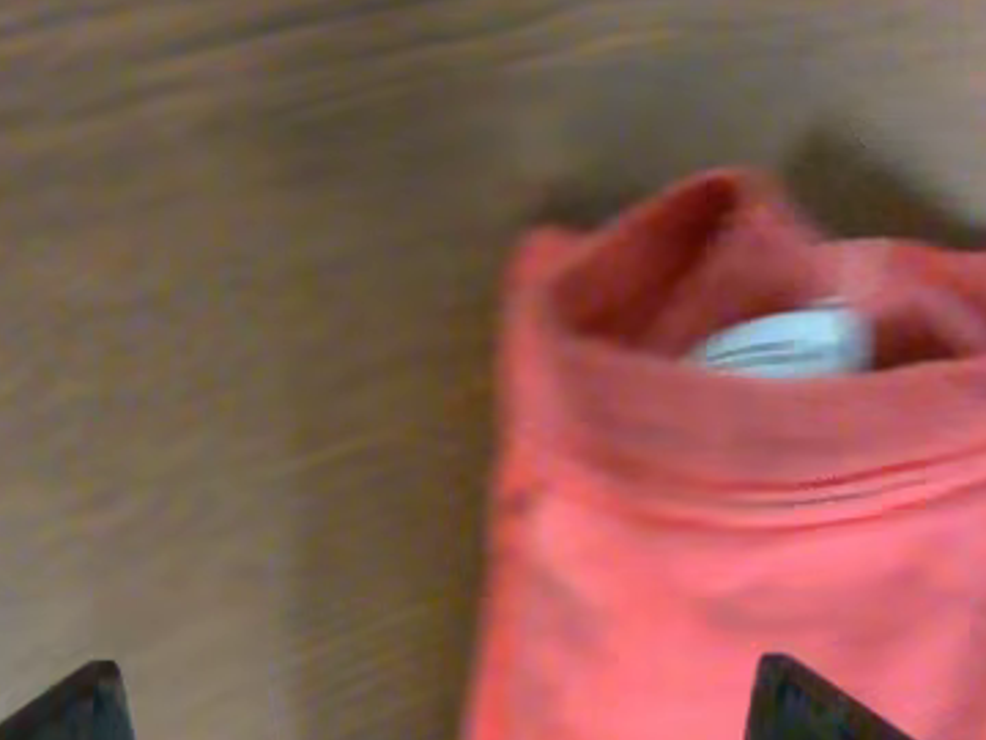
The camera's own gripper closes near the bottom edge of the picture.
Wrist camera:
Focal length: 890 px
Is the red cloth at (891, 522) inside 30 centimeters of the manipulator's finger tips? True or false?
true
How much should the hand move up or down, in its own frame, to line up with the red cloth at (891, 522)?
3.3 centimeters down
